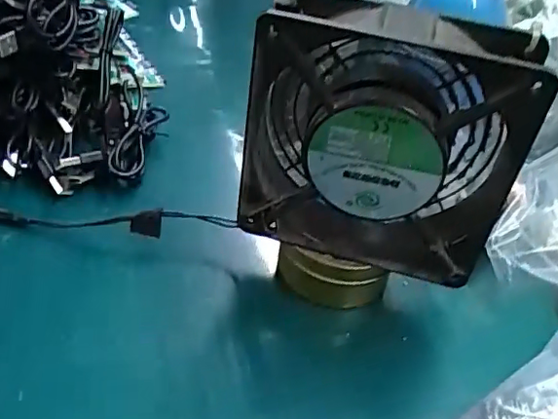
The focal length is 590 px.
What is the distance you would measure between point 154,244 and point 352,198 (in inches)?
4.89

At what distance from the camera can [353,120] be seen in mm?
251

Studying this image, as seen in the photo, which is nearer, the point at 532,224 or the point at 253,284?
the point at 253,284

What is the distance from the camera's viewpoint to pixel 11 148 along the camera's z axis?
36.4 cm

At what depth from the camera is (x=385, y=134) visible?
0.252 metres

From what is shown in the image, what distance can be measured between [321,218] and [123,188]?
143 millimetres

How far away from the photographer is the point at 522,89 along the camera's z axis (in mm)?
229

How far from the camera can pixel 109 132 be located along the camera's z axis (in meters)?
0.404

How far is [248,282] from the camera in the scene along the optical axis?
13.84 inches

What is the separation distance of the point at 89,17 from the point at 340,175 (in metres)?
0.226

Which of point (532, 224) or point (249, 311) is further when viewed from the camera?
point (532, 224)

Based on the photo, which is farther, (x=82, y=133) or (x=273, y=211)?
(x=82, y=133)

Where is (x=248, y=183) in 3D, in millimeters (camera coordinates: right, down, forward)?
(-15, -13, 289)

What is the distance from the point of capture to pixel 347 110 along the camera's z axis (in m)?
0.249

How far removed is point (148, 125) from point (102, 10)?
4.08 inches

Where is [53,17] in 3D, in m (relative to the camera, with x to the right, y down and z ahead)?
(-0.140, -0.119, 0.358)

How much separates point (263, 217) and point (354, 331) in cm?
9.9

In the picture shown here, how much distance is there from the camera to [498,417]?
0.258 metres

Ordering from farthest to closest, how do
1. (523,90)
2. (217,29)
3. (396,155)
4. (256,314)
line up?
(217,29), (256,314), (396,155), (523,90)

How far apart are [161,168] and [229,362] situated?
0.489 feet

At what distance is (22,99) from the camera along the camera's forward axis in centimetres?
36.8

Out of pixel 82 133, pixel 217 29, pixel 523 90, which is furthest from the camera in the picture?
pixel 217 29

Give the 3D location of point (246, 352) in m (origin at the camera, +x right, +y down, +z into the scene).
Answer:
(-0.019, 0.082, 0.341)
